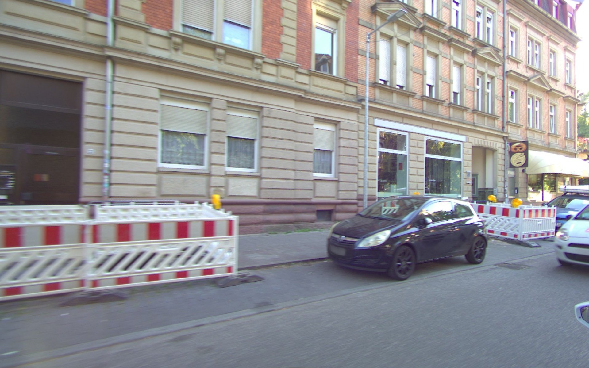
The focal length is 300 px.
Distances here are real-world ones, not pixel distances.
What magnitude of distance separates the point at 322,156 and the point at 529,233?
7.19 m

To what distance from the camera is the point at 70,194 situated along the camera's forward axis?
743 cm

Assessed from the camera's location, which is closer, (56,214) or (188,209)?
(56,214)

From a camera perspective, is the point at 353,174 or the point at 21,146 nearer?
the point at 21,146

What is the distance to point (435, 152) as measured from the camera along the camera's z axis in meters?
16.3

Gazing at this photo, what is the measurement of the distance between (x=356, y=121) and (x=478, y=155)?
1049 centimetres

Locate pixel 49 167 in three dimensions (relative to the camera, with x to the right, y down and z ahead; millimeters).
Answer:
(-5868, -427, 7182)

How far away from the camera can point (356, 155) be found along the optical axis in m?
11.8

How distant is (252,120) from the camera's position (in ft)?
31.9

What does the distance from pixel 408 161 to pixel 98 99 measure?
11484mm

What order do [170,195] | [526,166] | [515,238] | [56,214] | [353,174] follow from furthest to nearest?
[526,166]
[353,174]
[515,238]
[170,195]
[56,214]

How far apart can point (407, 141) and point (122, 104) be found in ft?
35.5

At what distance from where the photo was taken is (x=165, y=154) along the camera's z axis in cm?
853

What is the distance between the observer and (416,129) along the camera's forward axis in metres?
13.6

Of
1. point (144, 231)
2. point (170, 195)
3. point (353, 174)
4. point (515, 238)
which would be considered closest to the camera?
point (144, 231)

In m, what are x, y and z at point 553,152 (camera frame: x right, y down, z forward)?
(17.89, -2.26, 21.01)

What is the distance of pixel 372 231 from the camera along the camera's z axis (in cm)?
559

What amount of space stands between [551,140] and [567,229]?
18.8m

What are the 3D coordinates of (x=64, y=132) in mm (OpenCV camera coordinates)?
(-5674, -1253, 7372)

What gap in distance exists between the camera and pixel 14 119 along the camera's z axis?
693 cm

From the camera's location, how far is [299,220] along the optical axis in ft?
34.5

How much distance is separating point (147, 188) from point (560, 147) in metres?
26.0

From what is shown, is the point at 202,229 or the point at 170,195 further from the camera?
the point at 170,195
